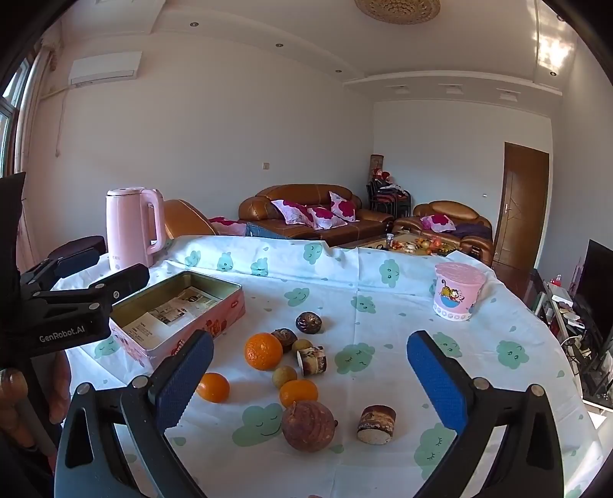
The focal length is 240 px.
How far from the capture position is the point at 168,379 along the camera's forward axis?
0.066 meters

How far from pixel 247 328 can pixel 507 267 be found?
437.8cm

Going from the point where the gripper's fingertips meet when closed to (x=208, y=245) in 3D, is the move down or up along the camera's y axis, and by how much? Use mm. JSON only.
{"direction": "up", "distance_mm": 84}

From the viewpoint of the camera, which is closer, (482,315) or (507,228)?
(482,315)

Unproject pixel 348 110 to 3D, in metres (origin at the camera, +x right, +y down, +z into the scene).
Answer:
(0.692, -2.729, 3.494)

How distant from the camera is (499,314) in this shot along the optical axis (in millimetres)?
313

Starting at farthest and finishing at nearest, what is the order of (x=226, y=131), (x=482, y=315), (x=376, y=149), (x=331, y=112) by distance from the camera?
(x=376, y=149) → (x=331, y=112) → (x=226, y=131) → (x=482, y=315)

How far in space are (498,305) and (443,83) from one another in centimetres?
394.6

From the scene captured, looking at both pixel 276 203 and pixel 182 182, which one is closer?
pixel 182 182

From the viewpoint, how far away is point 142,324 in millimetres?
309

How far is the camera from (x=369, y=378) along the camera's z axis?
254 mm

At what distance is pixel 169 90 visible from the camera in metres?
1.623

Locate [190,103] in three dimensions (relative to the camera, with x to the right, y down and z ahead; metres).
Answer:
(-1.270, -1.717, 1.840)

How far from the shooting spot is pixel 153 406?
54 mm

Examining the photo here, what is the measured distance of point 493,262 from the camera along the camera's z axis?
122.92 inches

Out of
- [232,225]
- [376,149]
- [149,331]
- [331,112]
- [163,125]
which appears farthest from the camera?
[376,149]

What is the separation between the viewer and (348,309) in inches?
15.88

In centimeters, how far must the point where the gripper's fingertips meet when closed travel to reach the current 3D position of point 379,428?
12.6

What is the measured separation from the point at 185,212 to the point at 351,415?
1.413 meters

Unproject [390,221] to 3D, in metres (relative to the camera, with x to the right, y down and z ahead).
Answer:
(1.253, -0.650, 3.430)

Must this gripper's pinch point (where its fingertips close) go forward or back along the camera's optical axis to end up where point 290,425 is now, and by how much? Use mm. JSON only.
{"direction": "forward", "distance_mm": 27}

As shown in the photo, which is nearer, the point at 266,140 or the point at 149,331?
the point at 149,331

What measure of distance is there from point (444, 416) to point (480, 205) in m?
4.255

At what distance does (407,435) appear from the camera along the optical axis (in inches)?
6.78

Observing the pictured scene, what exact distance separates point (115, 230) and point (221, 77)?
2615mm

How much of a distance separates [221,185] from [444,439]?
2.755 meters

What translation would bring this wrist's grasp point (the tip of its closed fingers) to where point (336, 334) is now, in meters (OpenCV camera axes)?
(0.040, 0.068, 0.207)
